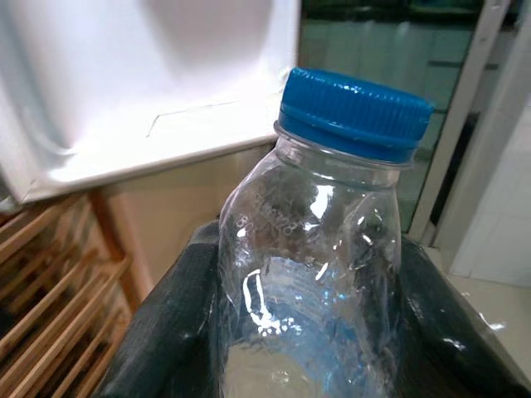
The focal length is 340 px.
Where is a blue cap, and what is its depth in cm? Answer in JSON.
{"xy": [355, 113], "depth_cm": 6.2}
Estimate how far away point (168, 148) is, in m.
0.43
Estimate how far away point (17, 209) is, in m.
0.43
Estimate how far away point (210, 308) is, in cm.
6.3
